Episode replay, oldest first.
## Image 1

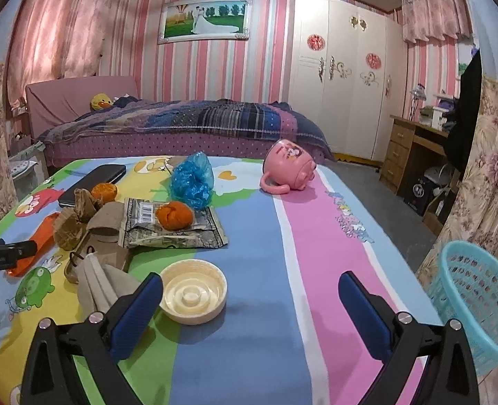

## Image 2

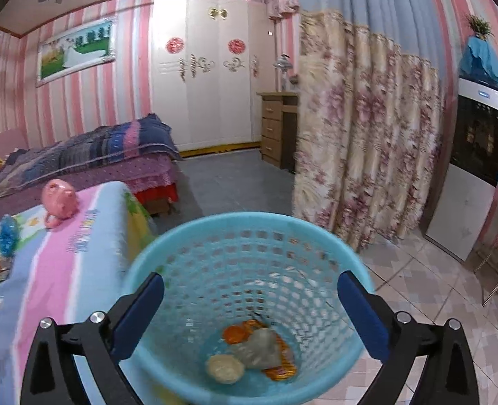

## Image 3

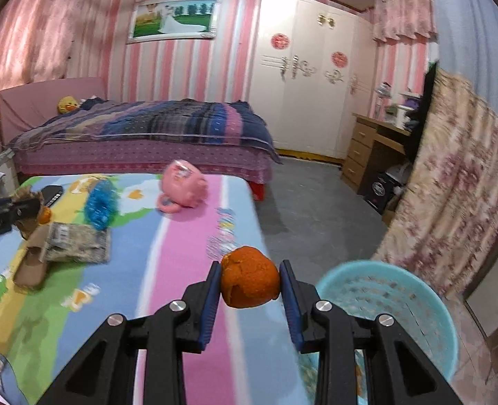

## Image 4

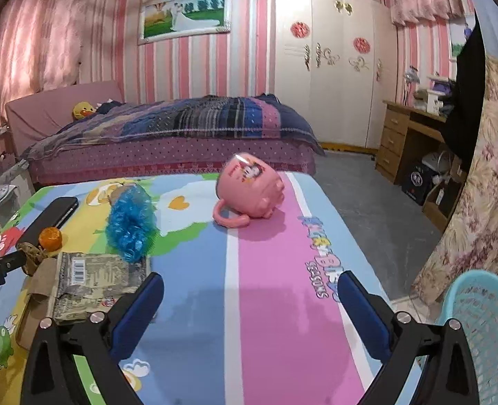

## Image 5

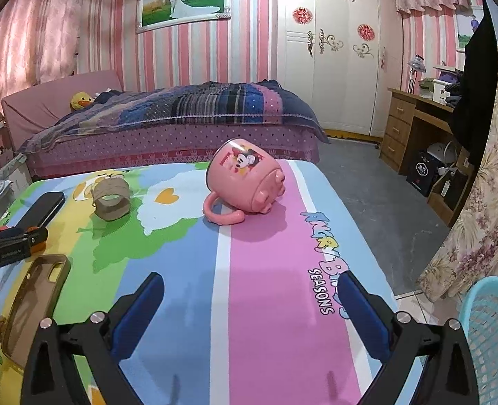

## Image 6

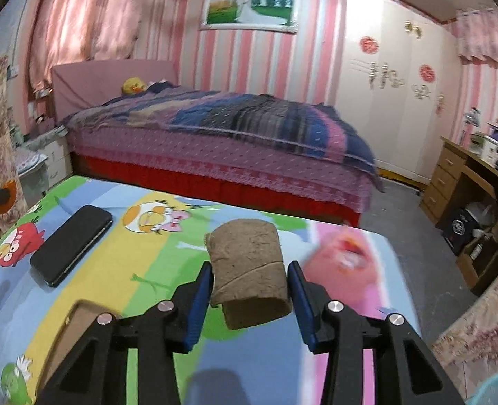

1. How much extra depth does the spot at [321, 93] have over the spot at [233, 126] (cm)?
145.2 cm
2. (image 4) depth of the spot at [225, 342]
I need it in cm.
14.4 cm
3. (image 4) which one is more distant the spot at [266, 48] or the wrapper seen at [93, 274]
the spot at [266, 48]
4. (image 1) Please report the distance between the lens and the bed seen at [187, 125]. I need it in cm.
105.0 cm
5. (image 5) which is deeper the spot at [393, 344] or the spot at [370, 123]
the spot at [370, 123]
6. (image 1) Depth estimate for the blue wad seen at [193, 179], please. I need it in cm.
30.1 cm
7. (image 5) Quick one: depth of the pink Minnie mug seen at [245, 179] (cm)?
22.0 cm
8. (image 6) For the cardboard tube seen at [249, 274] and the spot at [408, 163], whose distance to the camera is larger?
the spot at [408, 163]
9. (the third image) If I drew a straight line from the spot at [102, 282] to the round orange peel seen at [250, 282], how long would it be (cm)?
23.2 cm
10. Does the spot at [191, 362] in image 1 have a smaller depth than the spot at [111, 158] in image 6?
yes
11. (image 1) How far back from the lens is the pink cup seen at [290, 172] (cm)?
33.9 cm
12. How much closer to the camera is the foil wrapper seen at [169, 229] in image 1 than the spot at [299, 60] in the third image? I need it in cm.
177.7 cm
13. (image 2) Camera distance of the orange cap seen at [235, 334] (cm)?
33.9 cm
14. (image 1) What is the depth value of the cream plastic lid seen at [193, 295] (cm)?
16.6 cm
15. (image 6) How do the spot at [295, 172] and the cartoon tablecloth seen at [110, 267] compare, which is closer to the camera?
the cartoon tablecloth seen at [110, 267]
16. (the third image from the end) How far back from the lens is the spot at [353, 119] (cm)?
218.1 cm
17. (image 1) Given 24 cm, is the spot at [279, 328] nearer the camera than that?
yes
